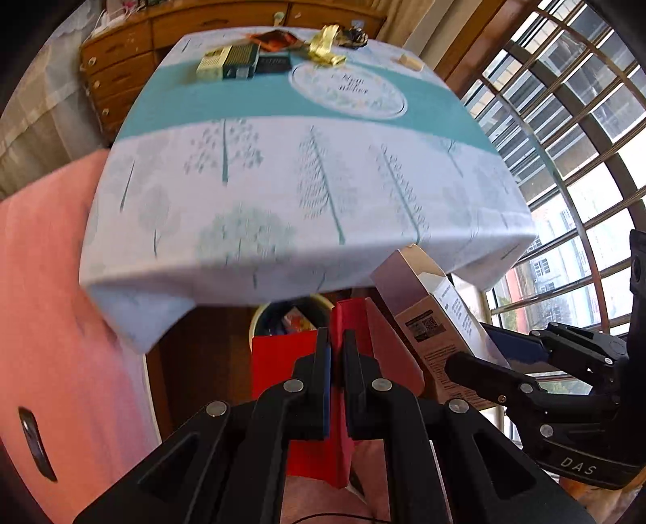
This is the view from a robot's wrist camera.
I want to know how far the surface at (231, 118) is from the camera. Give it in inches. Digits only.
9.2

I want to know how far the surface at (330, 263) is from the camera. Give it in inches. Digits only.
9.1

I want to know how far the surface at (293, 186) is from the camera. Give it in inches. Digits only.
8.8

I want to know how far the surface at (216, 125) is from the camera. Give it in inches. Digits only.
8.9

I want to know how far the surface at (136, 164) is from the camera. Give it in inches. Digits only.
7.4

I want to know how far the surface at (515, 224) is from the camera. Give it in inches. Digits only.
12.2

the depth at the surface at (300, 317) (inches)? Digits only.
28.9

